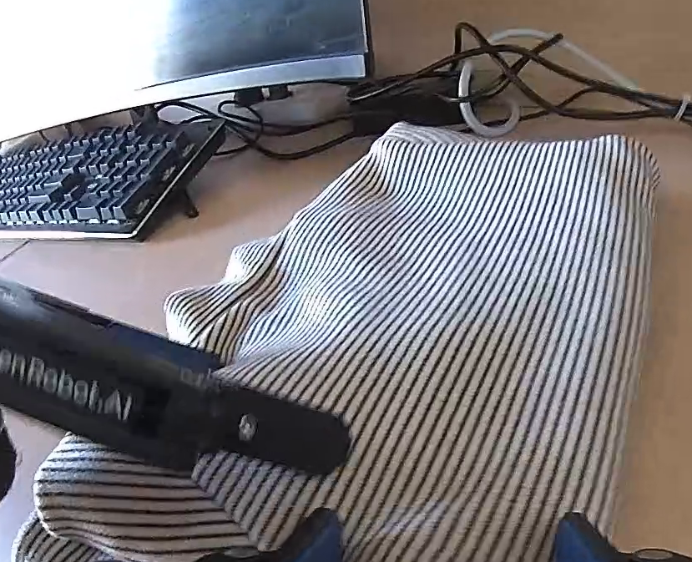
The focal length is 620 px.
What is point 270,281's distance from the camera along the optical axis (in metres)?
0.296

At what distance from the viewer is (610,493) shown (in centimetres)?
16.3

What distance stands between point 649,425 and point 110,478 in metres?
0.180

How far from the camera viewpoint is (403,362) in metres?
0.212

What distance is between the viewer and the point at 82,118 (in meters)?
0.579

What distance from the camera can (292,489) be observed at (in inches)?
6.73

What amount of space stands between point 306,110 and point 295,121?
0.66 inches

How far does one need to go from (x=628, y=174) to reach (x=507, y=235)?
0.085 meters

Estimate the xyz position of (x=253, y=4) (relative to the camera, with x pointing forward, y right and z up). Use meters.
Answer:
(0.402, -0.070, 0.193)

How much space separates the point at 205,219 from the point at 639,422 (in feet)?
1.171

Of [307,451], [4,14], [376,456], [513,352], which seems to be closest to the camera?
[307,451]

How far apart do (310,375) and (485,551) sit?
0.090 m

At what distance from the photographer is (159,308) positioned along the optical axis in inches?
14.32

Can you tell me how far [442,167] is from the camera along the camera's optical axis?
34.1cm

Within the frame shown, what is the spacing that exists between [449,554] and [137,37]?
1.589ft

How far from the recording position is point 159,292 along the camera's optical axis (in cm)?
38.1

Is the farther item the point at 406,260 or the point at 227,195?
the point at 227,195

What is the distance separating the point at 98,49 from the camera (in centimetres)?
51.6

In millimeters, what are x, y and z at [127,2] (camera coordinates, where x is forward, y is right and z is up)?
(471, -192, 240)

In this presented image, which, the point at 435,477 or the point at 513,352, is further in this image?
the point at 513,352

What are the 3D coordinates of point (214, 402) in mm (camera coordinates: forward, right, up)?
(137, -30, -27)

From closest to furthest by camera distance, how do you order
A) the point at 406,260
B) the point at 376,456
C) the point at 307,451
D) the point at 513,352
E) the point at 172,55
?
1. the point at 307,451
2. the point at 376,456
3. the point at 513,352
4. the point at 406,260
5. the point at 172,55
